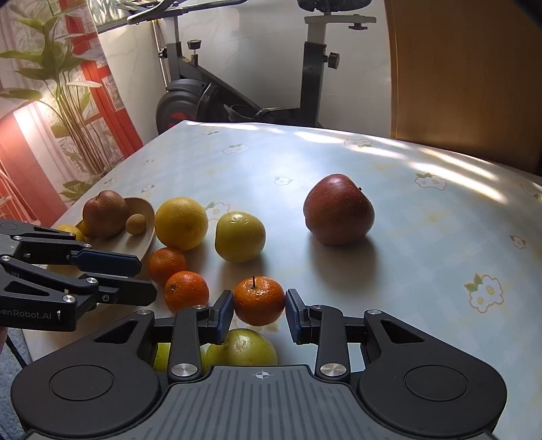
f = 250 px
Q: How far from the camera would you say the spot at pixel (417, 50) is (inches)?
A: roughly 10.0 inches
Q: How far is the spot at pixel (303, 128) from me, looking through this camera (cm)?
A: roughly 43.3 centimetres
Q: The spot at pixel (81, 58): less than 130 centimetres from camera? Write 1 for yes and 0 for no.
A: 1
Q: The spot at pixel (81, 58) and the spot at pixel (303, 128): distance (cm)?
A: roughly 80.5 centimetres
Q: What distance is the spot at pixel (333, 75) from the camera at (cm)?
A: roughly 85.7 centimetres
